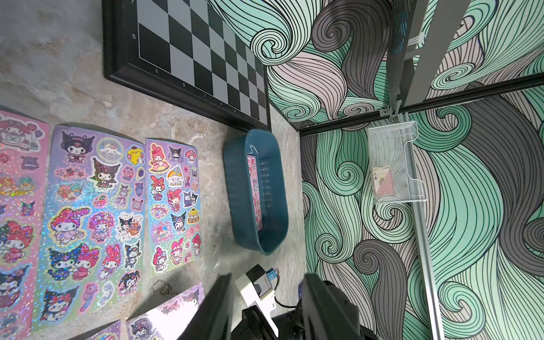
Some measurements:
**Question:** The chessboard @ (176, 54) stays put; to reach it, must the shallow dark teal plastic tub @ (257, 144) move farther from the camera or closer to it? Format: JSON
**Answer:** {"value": "closer"}

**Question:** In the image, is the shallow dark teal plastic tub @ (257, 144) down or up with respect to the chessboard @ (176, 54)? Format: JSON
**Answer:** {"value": "down"}

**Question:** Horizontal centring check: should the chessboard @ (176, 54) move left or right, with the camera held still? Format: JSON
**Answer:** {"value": "right"}

